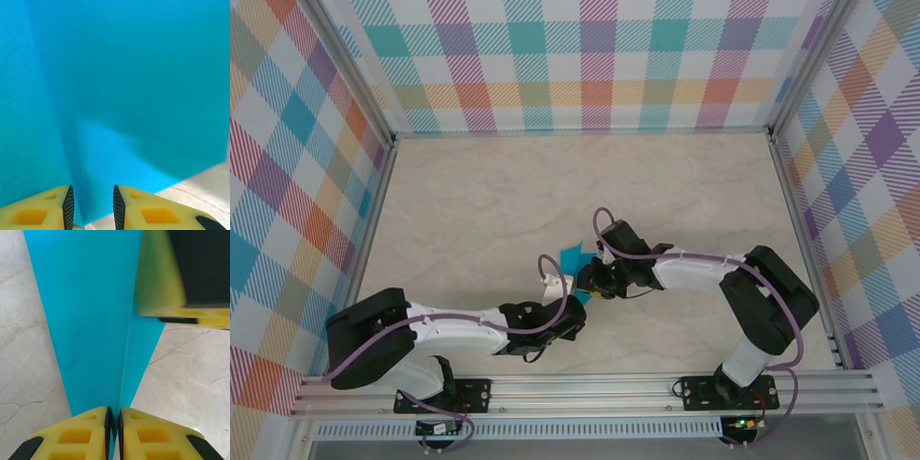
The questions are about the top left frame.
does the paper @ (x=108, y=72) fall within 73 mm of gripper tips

Yes

